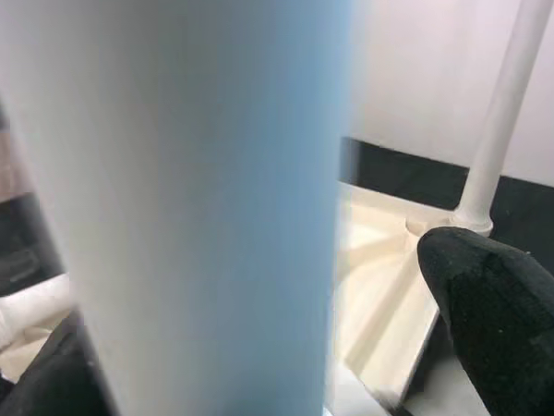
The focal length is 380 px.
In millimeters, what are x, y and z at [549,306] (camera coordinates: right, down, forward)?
(47, 17, 63)

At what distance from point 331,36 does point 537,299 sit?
6.1 cm

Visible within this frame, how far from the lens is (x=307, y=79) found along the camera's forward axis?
0.07 metres

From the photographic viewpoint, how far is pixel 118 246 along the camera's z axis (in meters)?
0.07

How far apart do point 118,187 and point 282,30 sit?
0.04 meters

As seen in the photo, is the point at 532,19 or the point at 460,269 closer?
the point at 460,269

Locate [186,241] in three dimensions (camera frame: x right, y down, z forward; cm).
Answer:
(-1.6, 0.6, 6.5)

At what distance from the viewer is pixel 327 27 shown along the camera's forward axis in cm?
7.0

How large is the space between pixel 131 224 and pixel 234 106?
0.03 meters

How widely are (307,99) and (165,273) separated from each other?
4.0cm

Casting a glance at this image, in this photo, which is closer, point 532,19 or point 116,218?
point 116,218

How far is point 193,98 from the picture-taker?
60 mm

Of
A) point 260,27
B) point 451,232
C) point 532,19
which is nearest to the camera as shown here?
point 260,27

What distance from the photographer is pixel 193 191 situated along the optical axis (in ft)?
0.21

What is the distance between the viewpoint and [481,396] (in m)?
0.07

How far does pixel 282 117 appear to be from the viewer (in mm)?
66

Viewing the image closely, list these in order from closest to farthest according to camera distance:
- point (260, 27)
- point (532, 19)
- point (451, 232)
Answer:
1. point (260, 27)
2. point (451, 232)
3. point (532, 19)

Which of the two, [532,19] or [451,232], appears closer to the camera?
[451,232]

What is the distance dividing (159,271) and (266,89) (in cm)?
3.8

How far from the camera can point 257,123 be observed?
0.06 m

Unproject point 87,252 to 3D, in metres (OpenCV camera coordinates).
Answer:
(-0.037, 0.009, 0.071)

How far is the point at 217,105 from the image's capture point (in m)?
0.06
